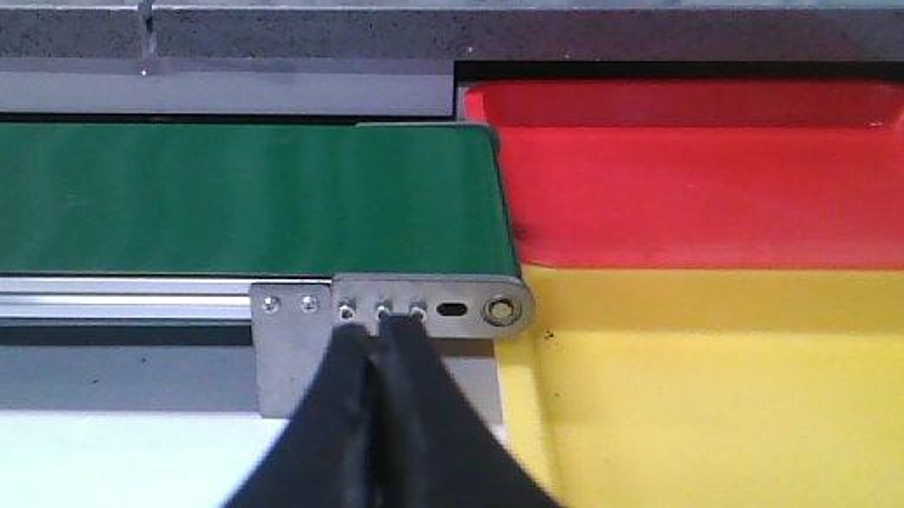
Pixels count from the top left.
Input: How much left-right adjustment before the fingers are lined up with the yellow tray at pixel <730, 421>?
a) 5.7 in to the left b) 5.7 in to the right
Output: b) 5.7 in to the right
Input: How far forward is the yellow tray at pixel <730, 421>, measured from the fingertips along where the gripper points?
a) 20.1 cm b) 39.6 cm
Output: a) 20.1 cm
